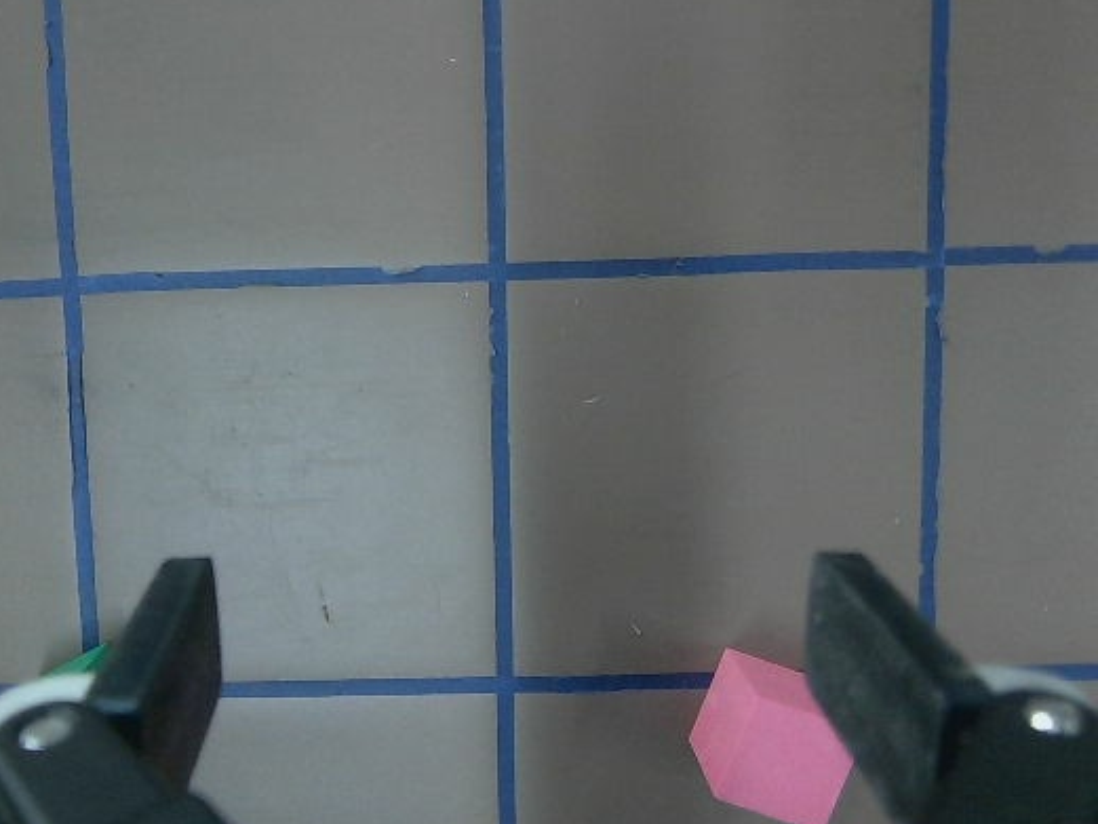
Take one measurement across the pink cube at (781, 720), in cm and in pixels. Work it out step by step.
True span ≈ 7.8 cm
Endpoints: (750, 807), (799, 673)
Apparent span = √((799 − 750)² + (807 − 673)²) = 143 px
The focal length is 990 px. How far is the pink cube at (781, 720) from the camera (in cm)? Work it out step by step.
Depth = focal length × true span / apparent span = 990 × 7.8 / 143 = 54.0 cm
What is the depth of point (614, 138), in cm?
53.4
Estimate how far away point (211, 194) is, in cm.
54.1
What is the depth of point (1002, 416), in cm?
54.4
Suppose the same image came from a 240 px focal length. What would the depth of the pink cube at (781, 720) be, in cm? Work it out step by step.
Depth = focal length × true span / apparent span = 240 × 7.8 / 143 = 13.1 cm
